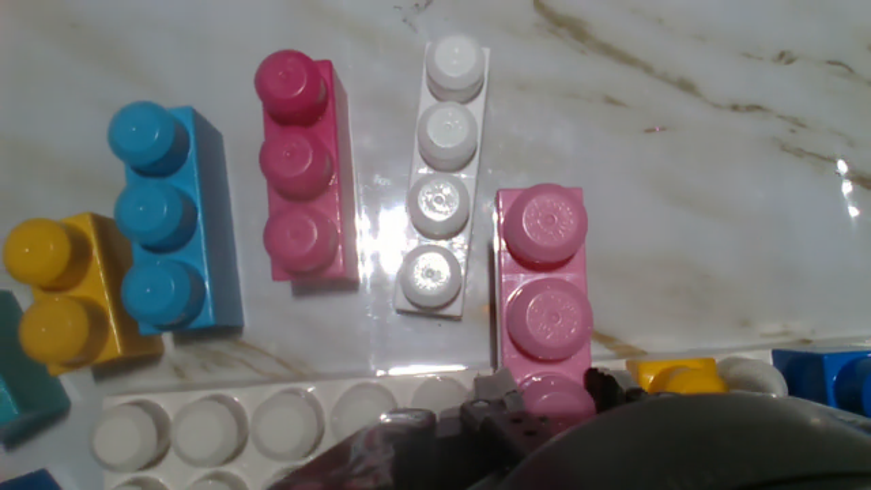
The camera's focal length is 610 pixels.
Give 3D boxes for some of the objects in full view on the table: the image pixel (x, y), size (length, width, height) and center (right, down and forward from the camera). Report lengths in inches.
1. light blue toy block: [173, 208], [3.6, 1.3, 2.3], [-4.3, -0.4, 10.6] in
2. white toy block: [453, 89], [4.7, 1.2, 1.5], [0.2, -1.1, 11.0] in

